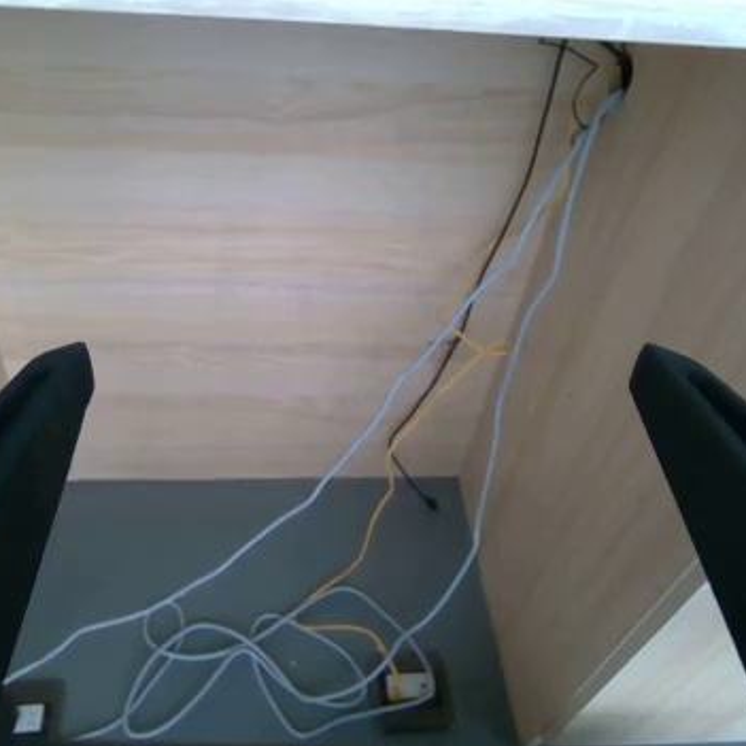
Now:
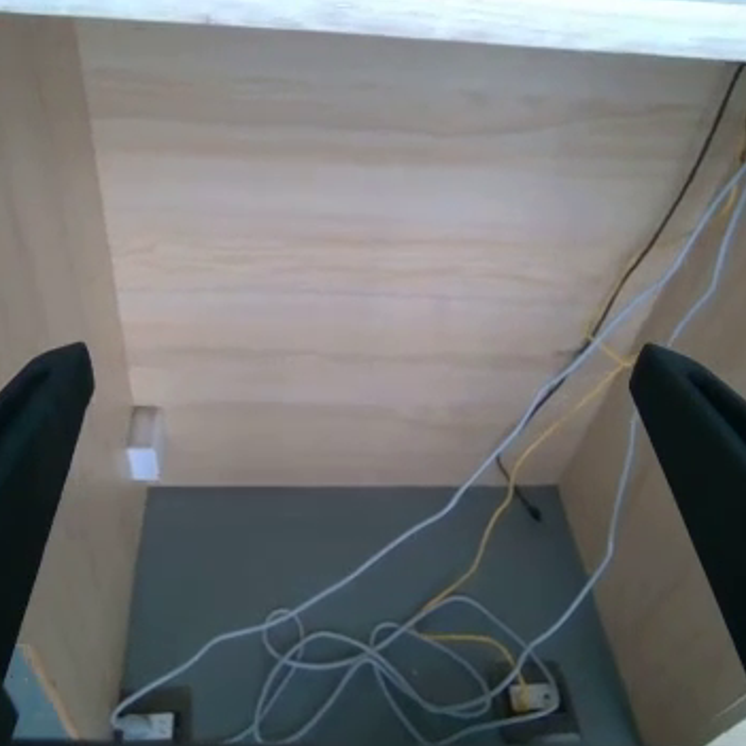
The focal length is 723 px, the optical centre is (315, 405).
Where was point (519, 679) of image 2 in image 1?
[391, 667]
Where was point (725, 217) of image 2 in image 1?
[569, 202]
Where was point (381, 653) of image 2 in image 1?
[258, 644]
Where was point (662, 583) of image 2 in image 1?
[529, 571]
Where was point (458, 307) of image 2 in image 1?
[323, 295]
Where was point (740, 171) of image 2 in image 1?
[570, 154]
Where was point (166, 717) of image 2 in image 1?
[36, 708]
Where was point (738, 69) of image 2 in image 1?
[560, 52]
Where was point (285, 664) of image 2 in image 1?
[162, 655]
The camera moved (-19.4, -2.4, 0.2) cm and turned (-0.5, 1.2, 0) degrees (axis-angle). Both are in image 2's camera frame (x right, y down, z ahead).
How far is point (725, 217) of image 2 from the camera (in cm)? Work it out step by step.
Match in image 1: (569, 202)
Lens distortion: small
Corrected for the turn = (569, 202) rotated by (0.5, -1.2, 0) degrees = (553, 197)
Shift in x = 553 - 725 = -172 px
Pixels from centre = 553 - 315 = 238 px
Depth = (focal length × move right - pixels from centre × move ahead) / shift = (723 × (-19.4) - 238 × 0.2) / (-172) = (-14026.2 - 47.6) / (-172) = -14073.8 / (-172) = 81.8 cm
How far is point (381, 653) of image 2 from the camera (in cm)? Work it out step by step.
Match in image 1: (258, 644)
Lens distortion: small
Corrected for the turn = (258, 644) rotated by (0.5, -1.2, 0) degrees = (243, 637)
Shift in x = 243 - 381 = -138 px
Pixels from centre = 243 - 315 = -72 px
Depth = (focal length × move right - pixels from centre × move ahead) / shift = (723 × (-19.4) - (-72) × 0.2) / (-138) = (-14026.2 - (-14.4)) / (-138) = -14011.8 / (-138) = 101.5 cm
